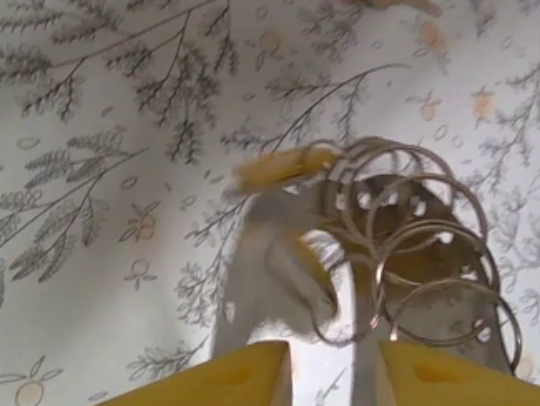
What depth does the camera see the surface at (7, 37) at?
227 mm
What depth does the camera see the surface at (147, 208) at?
243 mm
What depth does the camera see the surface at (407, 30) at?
314 mm
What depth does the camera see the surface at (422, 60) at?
316 mm
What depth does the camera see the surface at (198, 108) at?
257 mm
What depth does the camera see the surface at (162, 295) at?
242 mm
